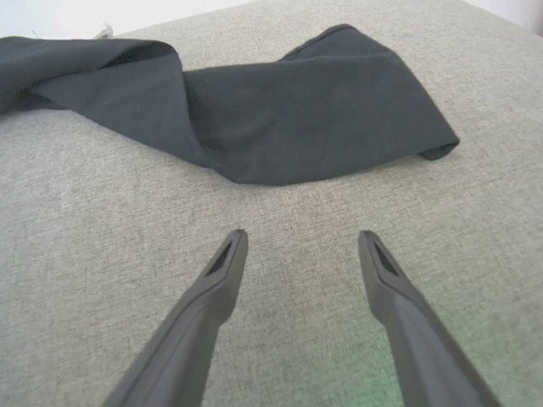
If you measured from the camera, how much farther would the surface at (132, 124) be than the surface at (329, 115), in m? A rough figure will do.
0.03 m
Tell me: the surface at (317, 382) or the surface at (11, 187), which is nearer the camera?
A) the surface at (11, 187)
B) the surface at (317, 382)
B
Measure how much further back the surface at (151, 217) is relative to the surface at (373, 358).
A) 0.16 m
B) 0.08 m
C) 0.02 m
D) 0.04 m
D
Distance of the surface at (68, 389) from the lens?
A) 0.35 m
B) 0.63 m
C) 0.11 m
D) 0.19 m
C
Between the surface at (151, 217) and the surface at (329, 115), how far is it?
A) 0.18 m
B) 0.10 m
B
